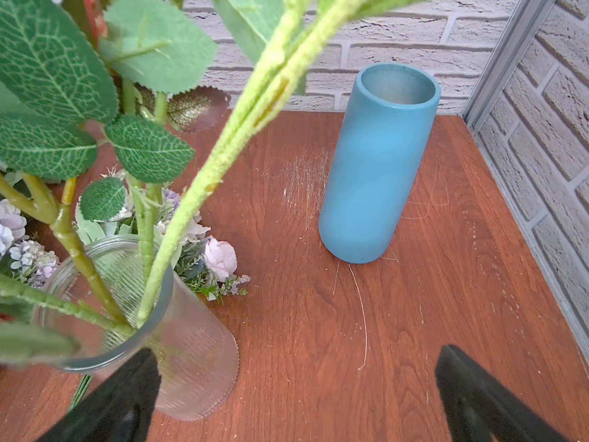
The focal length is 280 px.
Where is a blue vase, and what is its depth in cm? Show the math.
Location: (353, 197)
Endpoints: (347, 262), (404, 65)
Size in pixels = √((404 - 347)² + (262 - 65)²) = 205 px
Real size ≈ 21.9 cm
Depth = focal length · real size / size in pixels = 280 · 21.9 / 205 = 29.9 cm
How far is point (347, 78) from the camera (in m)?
0.559
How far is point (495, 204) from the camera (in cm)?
44.0
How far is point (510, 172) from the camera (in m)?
0.507
